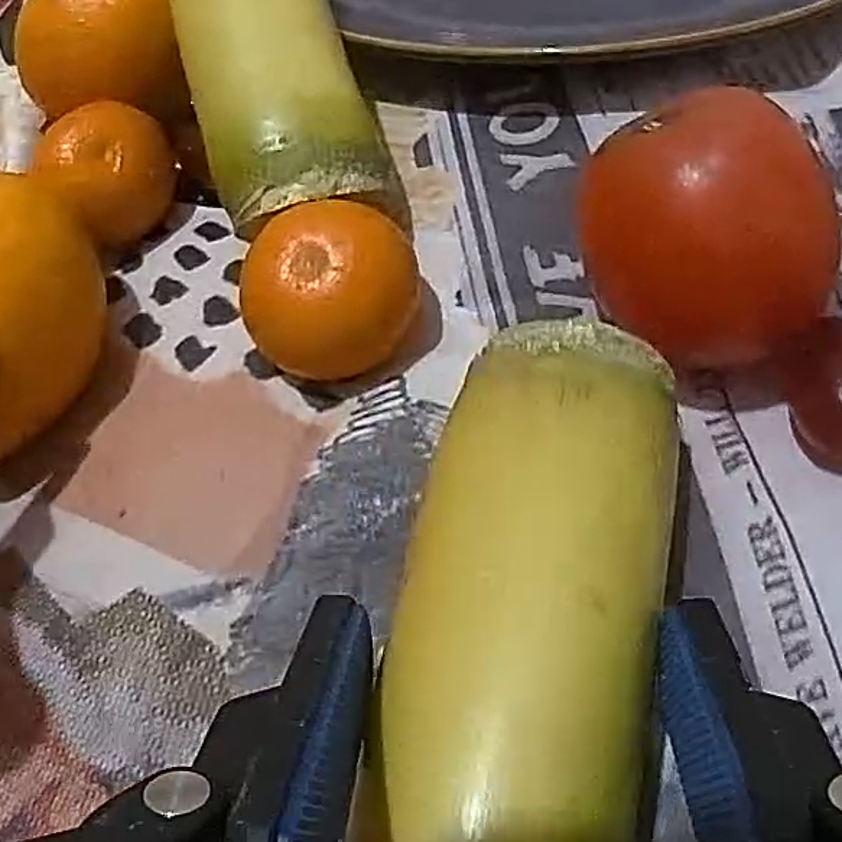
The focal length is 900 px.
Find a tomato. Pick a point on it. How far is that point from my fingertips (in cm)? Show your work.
Where the fingertips would meet: at (510, 656), depth ~ 12.9 cm
Tomato: at (711, 237), depth ~ 13.6 cm
Forward = object depth - fingertip depth = 13.6 - 12.9 = 0.7 cm
Right of the fingertips ~ 3.1 cm
Down from the fingertips ~ -6.3 cm
Distance = sqrt(forward**2 + right**2 + down**2) = sqrt(0.7**2 + 3.1**2 + (-6.3)**2) = 7.1 cm
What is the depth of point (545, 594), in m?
0.110
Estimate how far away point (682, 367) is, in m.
0.153
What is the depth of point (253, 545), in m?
0.150
